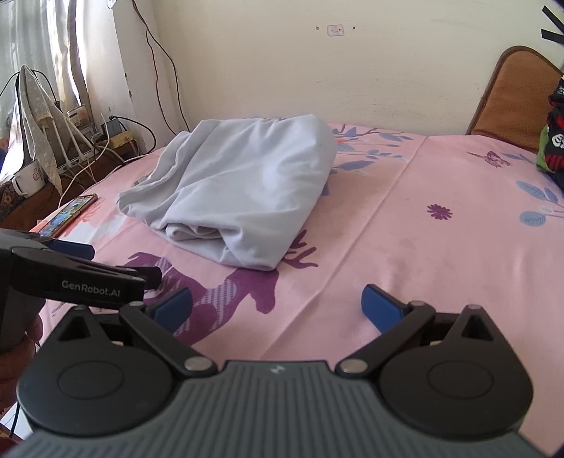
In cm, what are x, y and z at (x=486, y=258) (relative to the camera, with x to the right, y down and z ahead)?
(15.4, 2.4, 14.4)

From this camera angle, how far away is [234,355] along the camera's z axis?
0.13m

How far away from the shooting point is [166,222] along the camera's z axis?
22.0 cm

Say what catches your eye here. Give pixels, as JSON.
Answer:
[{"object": "brown headboard", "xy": [511, 96]}]

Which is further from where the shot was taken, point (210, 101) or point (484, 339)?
point (210, 101)

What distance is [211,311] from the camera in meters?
0.16

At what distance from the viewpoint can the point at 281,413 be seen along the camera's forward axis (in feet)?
0.14

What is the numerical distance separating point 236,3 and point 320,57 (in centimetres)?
26.1

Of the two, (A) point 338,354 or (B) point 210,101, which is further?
(B) point 210,101

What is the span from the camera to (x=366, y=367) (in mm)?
55

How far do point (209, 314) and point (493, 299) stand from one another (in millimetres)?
184

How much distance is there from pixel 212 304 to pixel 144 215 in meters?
0.13

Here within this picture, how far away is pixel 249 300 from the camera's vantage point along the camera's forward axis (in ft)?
0.53

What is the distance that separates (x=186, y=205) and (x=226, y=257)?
64mm

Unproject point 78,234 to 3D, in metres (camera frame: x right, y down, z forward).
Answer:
(-0.281, 0.012, 0.298)

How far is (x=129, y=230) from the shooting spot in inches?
10.65

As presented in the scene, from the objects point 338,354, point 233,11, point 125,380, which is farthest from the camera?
point 233,11

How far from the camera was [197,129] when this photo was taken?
11.46 inches
